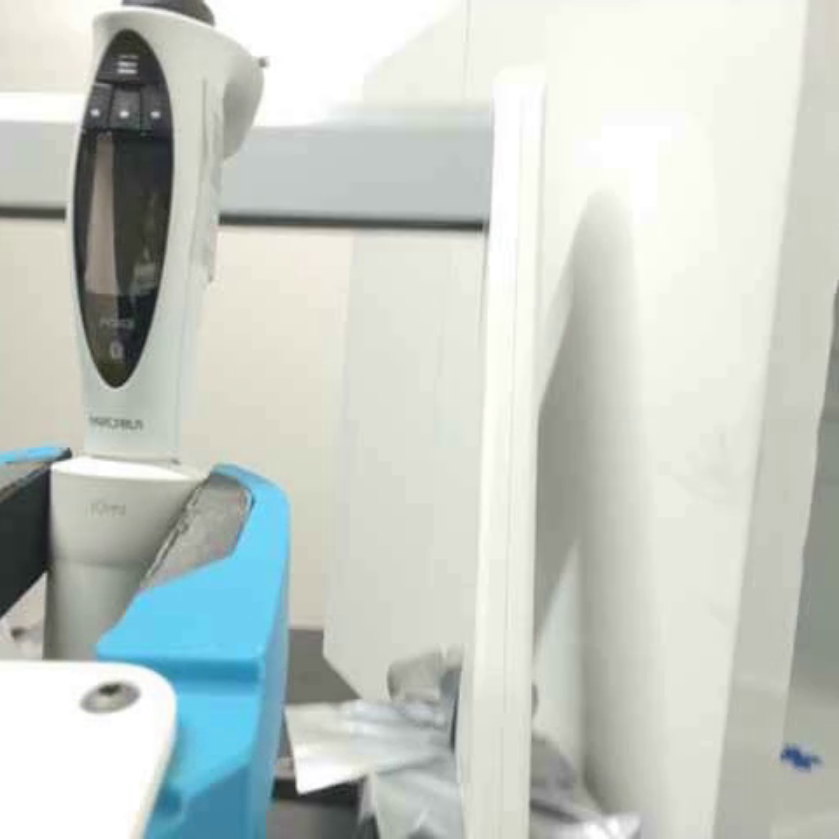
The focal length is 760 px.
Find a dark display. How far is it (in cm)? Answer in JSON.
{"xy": [126, 152], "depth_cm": 11.7}
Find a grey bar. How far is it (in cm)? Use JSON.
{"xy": [362, 166], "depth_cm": 30.8}
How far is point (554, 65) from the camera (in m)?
0.359
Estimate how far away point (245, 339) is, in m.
1.152
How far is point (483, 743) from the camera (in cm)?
26.8
